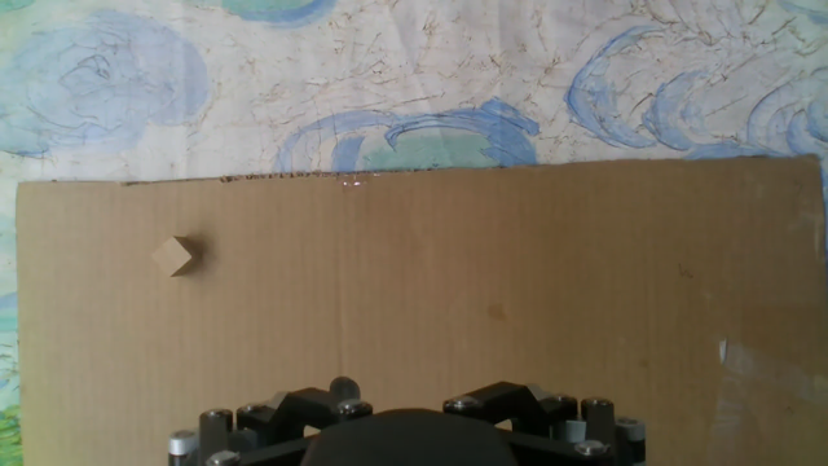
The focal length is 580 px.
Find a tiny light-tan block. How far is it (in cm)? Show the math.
Position in the image: (174, 258)
Edge pixels: (161, 270), (185, 246)
Span in the image = √((185 − 161)² + (270 − 246)²) = 34 px
Real span ≈ 2.4 cm
Distance from the camera = focal length × real span ÷ span in the image = 580 × 2.4 ÷ 34 = 40.9 cm
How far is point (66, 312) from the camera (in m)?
0.415
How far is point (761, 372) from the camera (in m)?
0.414
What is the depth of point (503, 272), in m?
0.417
